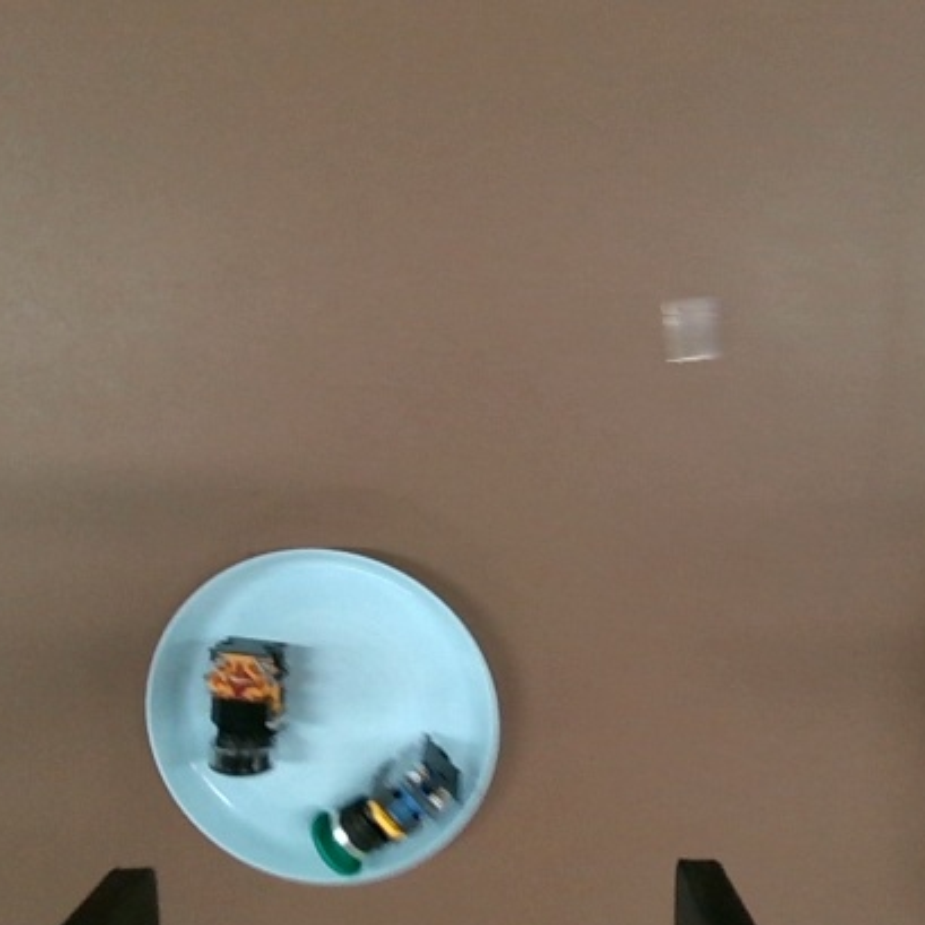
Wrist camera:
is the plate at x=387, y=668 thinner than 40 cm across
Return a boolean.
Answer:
True
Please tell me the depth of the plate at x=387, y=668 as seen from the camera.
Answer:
46.9 cm.
